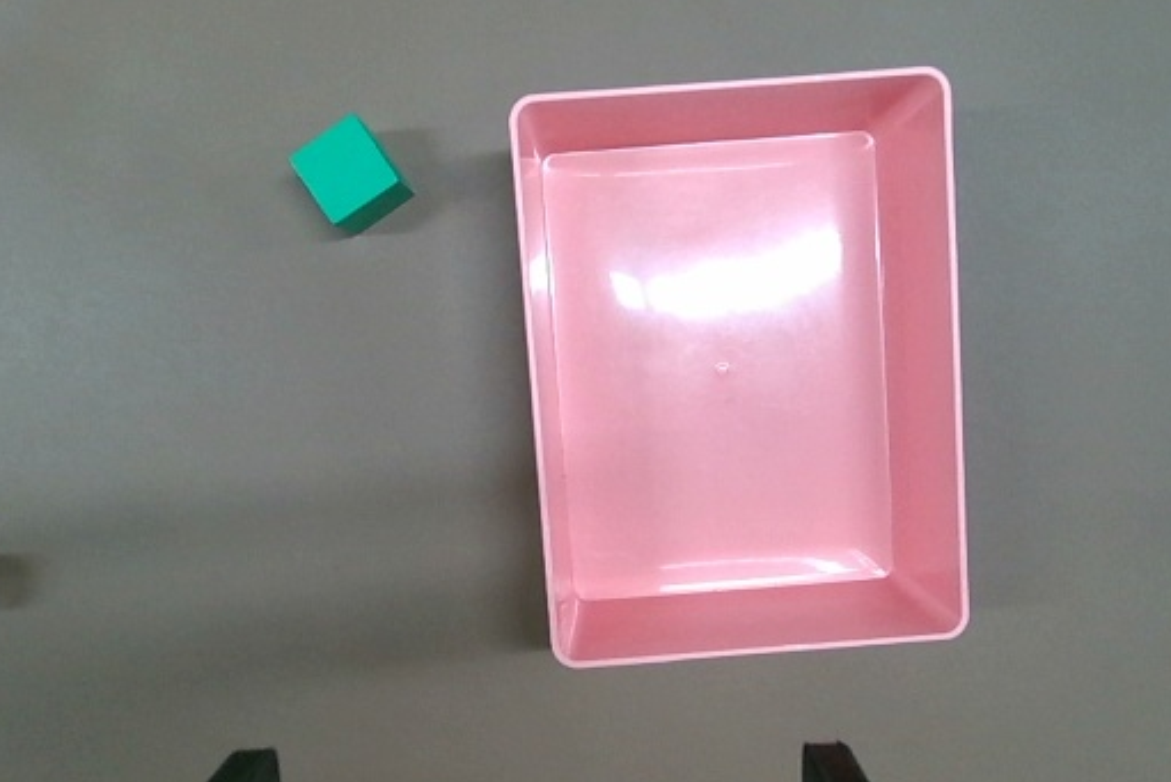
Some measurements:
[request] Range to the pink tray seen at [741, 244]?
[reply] 57.6 cm.
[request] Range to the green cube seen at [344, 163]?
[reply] 52.7 cm.
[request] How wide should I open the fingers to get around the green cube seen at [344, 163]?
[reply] 4.8 cm.
